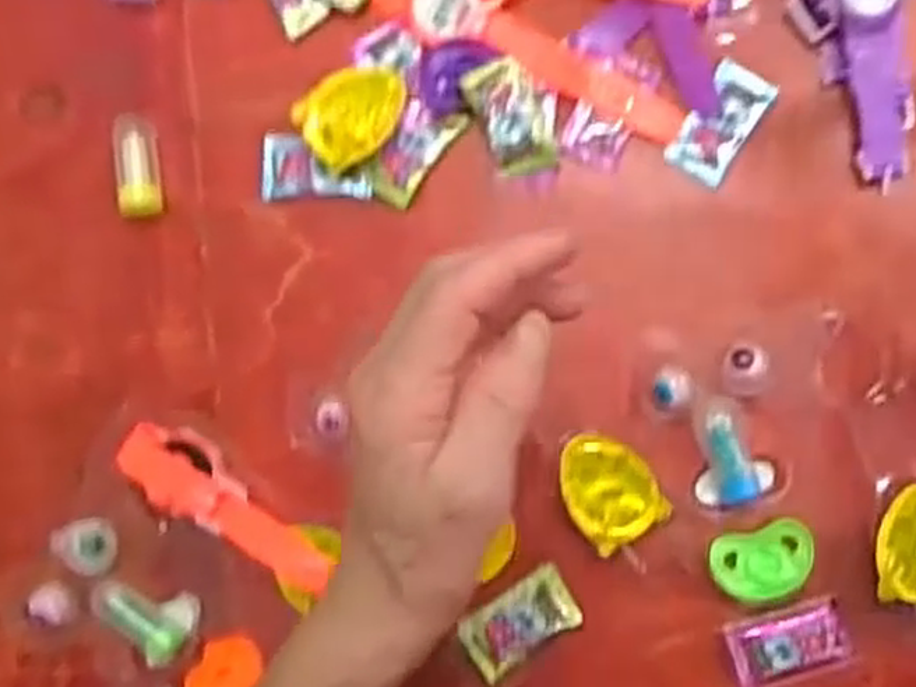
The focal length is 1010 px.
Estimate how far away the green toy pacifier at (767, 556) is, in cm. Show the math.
Opposite edges: (707, 561), (815, 561)
Real span ≈ 5.0 cm
Span in pixels = 815 - 707 = 108 px
Depth = focal length * real span / span in pixels = 1010 * 5.0 / 108 = 46.8 cm
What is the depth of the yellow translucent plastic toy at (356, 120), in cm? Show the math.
Opposite edges: (306, 145), (404, 80)
Real span ≈ 5.6 cm
Span in pixels = sqrt((404 - 306)^2 + (145 - 80)^2) = 118 px
Depth = focal length * real span / span in pixels = 1010 * 5.6 / 118 = 47.9 cm
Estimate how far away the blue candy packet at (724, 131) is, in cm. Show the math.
Opposite edges: (752, 70), (687, 176)
Real span ≈ 5.8 cm
Span in pixels = sqrt((752 - 687)^2 + (176 - 70)^2) = 124 px
Depth = focal length * real span / span in pixels = 1010 * 5.8 / 124 = 47.2 cm
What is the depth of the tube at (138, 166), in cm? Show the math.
Opposite edges: (131, 114), (142, 219)
Real span ≈ 5.1 cm
Span in pixels = sqrt((142 - 131)^2 + (219 - 114)^2) = 106 px
Depth = focal length * real span / span in pixels = 1010 * 5.1 / 106 = 48.6 cm
